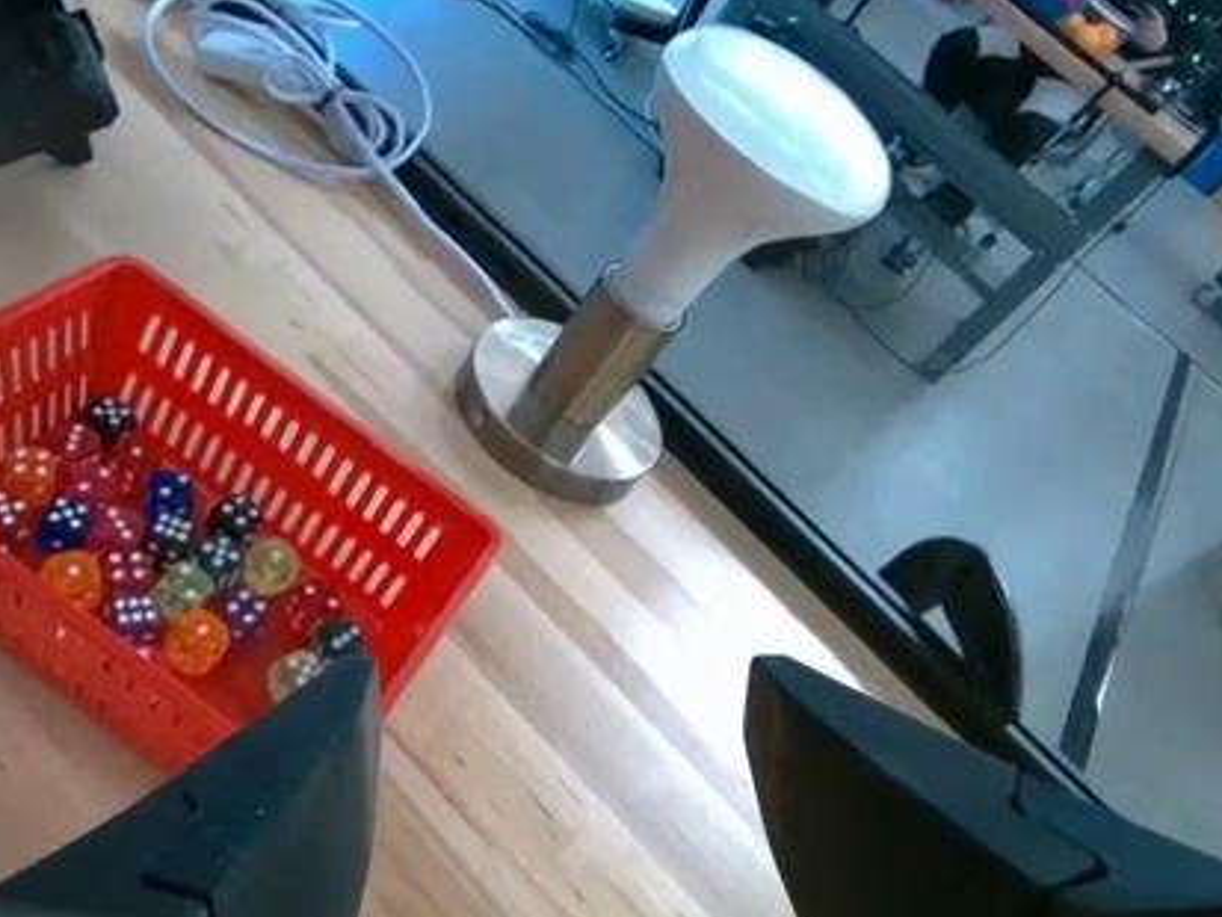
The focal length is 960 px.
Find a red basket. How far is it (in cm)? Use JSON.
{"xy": [107, 335], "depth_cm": 30.7}
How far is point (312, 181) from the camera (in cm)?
47.6
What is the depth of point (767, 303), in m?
2.626
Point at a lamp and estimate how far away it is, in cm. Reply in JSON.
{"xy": [773, 146], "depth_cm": 32.1}
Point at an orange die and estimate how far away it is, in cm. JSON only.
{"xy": [202, 634], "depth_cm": 28.0}
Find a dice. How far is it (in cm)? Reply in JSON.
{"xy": [69, 516], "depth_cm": 28.2}
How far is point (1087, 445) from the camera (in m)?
3.038
